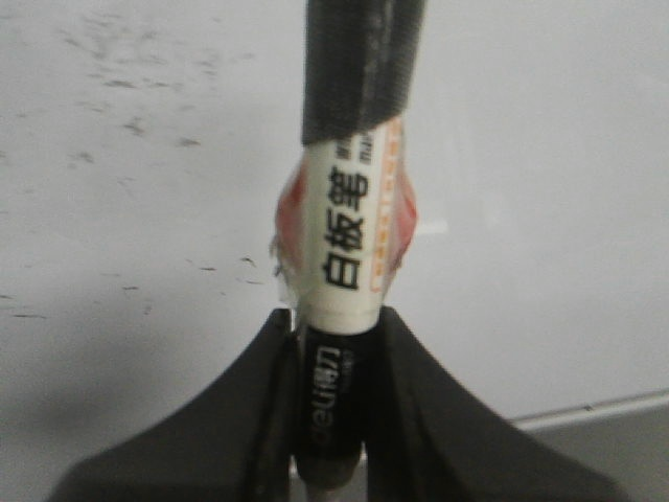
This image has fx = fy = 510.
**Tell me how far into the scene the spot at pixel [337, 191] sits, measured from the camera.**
I'd say 8.6 cm.

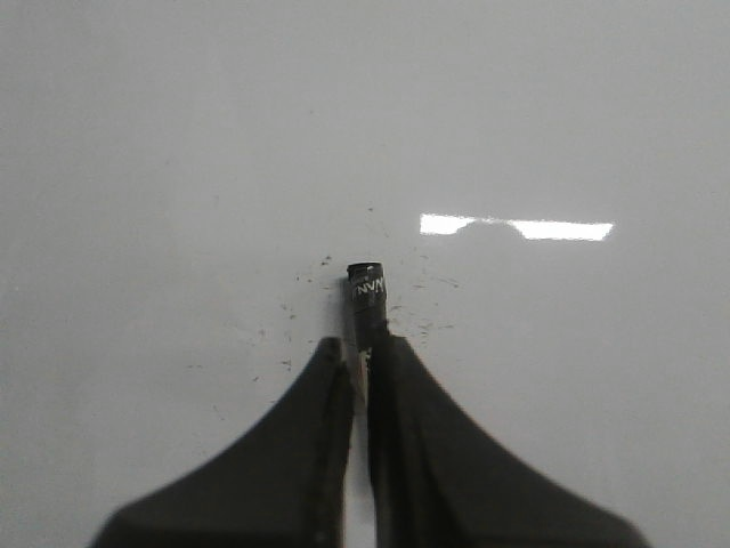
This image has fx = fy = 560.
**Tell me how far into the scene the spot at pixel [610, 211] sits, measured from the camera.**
I'd say 33.7 cm.

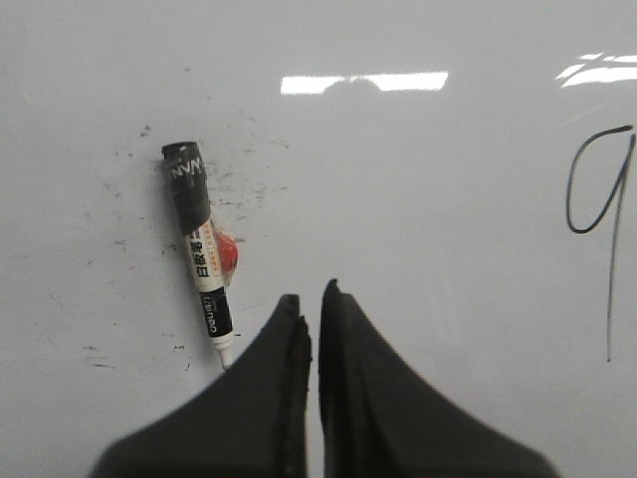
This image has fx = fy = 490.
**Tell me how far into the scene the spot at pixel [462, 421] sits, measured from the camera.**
I'd say 6.7 cm.

